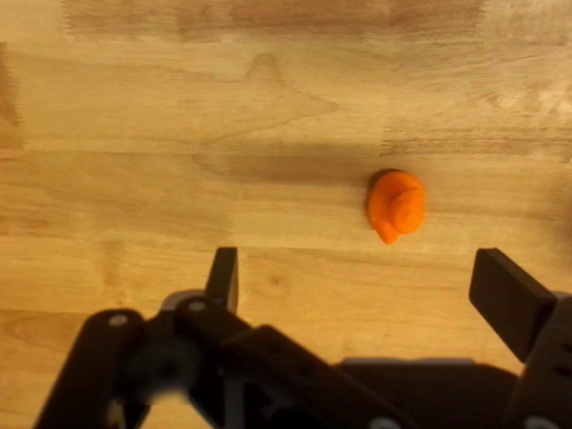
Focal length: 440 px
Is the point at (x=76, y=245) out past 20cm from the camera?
Yes
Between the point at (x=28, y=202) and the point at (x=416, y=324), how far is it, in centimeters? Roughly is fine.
34cm
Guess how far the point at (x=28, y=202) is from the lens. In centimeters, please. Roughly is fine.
35cm
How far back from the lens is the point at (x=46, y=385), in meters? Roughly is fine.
0.43m
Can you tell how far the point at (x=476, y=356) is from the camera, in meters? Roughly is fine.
0.38m
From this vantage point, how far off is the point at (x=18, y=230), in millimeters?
360mm
